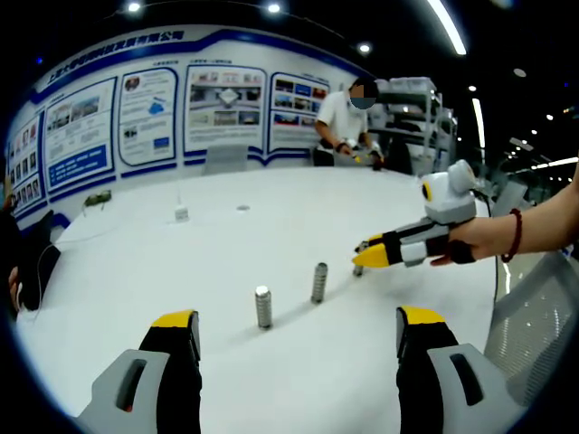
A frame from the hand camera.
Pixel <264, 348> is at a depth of 6.5 inches.
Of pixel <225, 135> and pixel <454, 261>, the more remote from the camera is pixel <225, 135>.
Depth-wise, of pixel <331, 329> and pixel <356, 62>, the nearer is pixel <331, 329>.
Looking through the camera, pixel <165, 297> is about 8.1 inches away.
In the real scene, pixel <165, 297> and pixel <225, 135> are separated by 83.2 inches, point to point.
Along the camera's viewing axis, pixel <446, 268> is 11.1 inches out.
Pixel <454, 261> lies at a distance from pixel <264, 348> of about 10.7 inches.
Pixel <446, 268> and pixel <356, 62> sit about 145.4 inches from each other.
